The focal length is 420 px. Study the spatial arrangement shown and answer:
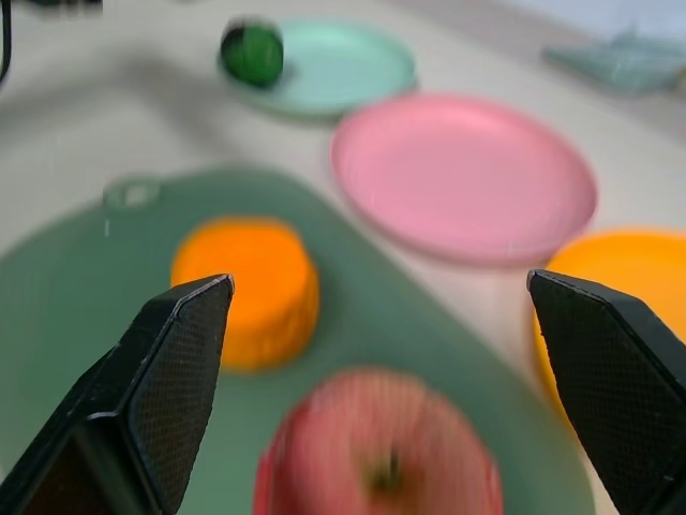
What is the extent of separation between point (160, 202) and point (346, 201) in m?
0.129

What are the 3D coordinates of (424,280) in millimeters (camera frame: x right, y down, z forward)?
(54, 15, 262)

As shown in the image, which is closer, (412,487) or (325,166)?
(412,487)

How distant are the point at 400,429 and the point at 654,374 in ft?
0.282

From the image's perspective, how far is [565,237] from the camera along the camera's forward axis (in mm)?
282

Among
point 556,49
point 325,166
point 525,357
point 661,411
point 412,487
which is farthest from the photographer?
point 556,49

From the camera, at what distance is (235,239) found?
0.200m

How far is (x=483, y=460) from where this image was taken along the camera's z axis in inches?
5.33

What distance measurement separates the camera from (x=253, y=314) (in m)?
0.179

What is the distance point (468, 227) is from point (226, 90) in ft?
0.871

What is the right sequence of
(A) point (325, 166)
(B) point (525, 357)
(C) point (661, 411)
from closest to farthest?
1. (C) point (661, 411)
2. (B) point (525, 357)
3. (A) point (325, 166)

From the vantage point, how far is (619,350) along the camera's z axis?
0.227ft

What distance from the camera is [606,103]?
0.447 metres

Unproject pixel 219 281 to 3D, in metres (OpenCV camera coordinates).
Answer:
(-0.026, 0.006, 0.095)

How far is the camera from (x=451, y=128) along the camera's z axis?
0.380 m

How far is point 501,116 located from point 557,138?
5.2 cm

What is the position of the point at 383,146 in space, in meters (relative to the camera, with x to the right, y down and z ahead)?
(0.038, -0.092, 0.355)

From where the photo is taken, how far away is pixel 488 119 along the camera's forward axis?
37.6 centimetres

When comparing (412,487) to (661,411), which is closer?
(661,411)

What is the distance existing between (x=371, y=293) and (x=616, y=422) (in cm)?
18.5

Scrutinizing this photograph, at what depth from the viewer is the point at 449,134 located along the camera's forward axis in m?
0.375

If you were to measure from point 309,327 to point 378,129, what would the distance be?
0.224 metres

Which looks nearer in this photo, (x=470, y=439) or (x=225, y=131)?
(x=470, y=439)
